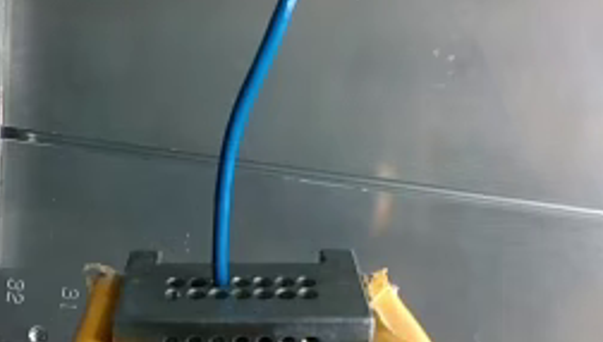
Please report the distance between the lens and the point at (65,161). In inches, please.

approximately 9.2 inches

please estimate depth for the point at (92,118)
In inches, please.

approximately 9.1 inches

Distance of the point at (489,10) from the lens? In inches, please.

approximately 8.6 inches

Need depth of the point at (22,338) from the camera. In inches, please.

approximately 9.7 inches

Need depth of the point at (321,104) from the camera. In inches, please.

approximately 8.9 inches

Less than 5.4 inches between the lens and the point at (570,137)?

no

